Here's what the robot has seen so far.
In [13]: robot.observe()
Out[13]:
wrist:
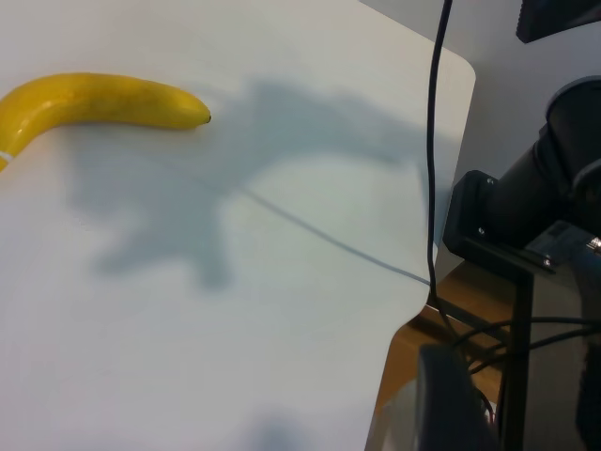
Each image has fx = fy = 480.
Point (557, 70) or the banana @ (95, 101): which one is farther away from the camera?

point (557, 70)

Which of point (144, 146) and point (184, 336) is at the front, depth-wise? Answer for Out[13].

point (184, 336)

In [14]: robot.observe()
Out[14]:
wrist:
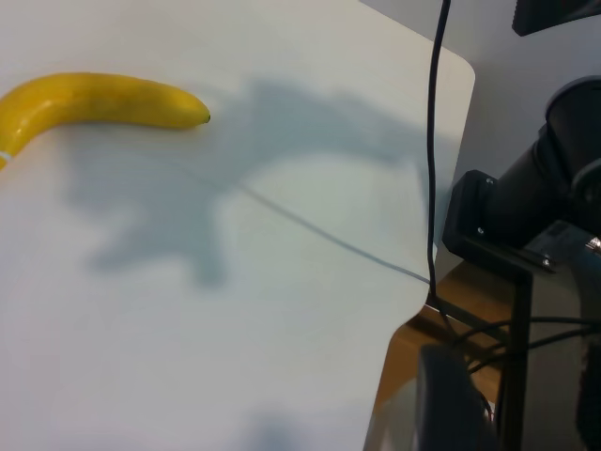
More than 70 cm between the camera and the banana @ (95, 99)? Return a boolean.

false

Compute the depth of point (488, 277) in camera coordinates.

46.4 cm

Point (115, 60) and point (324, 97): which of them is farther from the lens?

point (324, 97)

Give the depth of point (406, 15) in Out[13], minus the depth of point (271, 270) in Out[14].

19.5 cm

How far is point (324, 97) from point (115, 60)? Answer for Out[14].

19.7 cm

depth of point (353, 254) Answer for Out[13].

42.6 cm

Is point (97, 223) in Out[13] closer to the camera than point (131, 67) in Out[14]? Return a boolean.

true

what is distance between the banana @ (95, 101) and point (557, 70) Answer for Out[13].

50.3 cm

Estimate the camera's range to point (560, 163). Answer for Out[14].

37.9 cm

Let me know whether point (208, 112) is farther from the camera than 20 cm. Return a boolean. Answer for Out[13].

true

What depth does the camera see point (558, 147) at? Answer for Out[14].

38.1 cm

